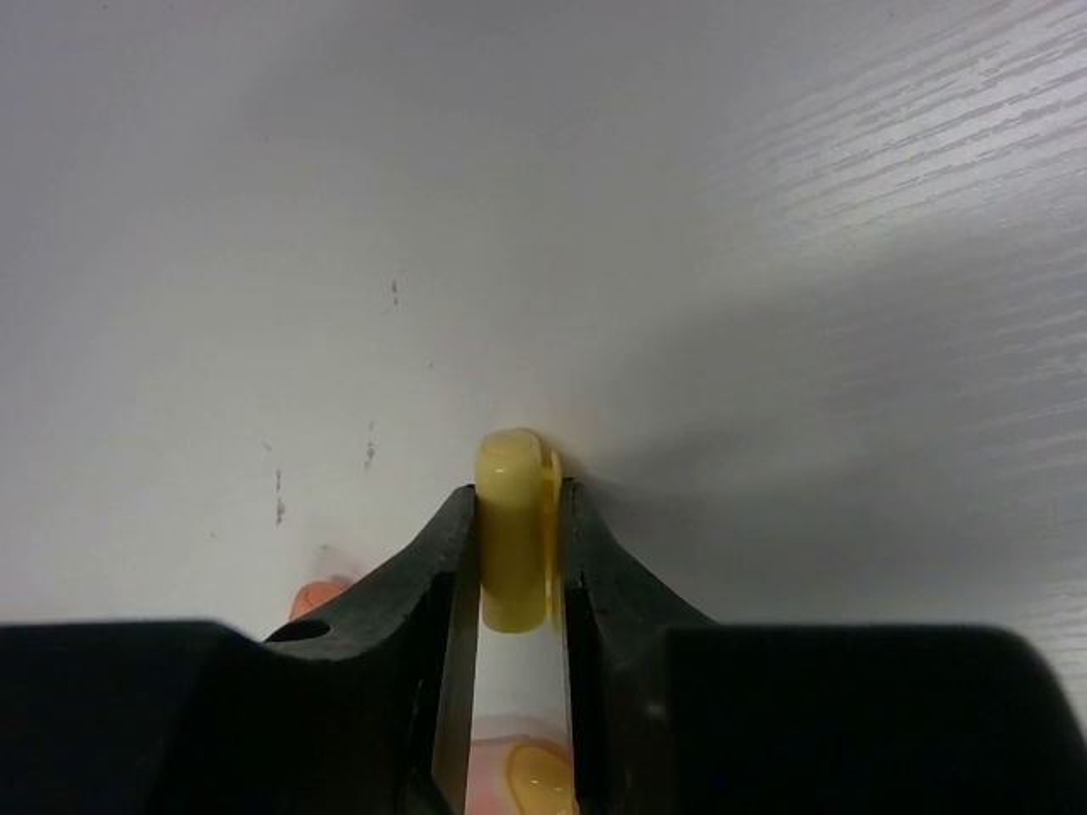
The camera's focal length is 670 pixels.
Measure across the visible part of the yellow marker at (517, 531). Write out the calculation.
Actual span ≈ 1.2 cm
Opposite edges: (479, 531), (552, 531)
Span in pixels = 552 − 479 = 73 px
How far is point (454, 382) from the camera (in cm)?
15.8
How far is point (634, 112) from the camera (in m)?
0.126
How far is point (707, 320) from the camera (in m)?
0.127
